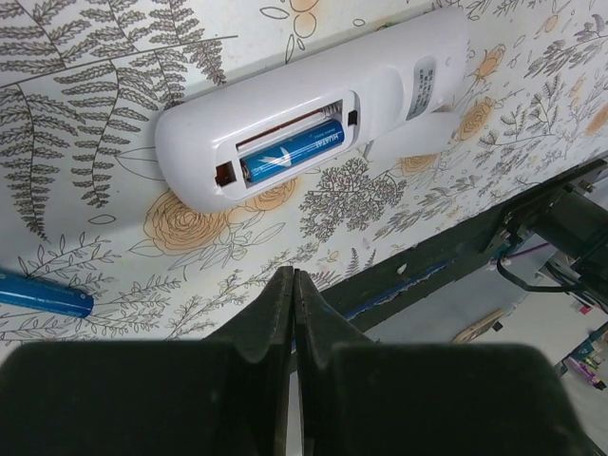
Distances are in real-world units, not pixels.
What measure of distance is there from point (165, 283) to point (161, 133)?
0.277ft

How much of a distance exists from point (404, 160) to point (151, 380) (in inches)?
8.45

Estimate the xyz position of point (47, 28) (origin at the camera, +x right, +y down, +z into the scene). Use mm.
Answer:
(-65, -53, 97)

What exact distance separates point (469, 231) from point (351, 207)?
0.650 ft

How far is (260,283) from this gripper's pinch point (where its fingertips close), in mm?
83

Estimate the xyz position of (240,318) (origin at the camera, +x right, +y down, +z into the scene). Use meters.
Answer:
(-0.014, 0.021, 0.092)

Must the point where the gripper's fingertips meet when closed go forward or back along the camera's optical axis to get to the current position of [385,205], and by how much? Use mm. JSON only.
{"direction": "forward", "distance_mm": 98}

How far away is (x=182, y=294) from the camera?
196 millimetres

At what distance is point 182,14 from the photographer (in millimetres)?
111

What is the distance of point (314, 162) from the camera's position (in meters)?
0.155

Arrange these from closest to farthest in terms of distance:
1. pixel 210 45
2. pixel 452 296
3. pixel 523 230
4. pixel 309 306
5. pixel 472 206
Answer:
pixel 309 306
pixel 210 45
pixel 472 206
pixel 523 230
pixel 452 296

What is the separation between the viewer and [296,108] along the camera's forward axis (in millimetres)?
133

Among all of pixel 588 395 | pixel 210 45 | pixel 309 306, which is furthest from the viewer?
pixel 588 395

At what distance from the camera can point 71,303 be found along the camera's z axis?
0.149 meters

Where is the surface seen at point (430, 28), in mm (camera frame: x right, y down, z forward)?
(55, -83, 152)

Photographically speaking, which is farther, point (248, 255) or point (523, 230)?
point (523, 230)

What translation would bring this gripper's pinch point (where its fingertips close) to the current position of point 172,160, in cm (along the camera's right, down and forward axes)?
(-4.1, -4.3, -2.1)

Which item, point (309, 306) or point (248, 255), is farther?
point (248, 255)

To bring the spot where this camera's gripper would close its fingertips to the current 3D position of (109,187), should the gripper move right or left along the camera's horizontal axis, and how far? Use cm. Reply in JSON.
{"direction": "left", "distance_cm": 6.7}

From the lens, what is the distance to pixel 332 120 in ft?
0.487

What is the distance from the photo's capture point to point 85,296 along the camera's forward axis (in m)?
0.155

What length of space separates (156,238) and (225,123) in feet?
0.214

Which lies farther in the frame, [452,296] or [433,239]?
[452,296]

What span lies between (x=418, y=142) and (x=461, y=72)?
49mm

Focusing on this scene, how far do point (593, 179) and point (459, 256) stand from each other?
22.9 centimetres

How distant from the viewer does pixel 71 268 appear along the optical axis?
0.149 m

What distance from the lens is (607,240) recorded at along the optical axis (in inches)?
14.76
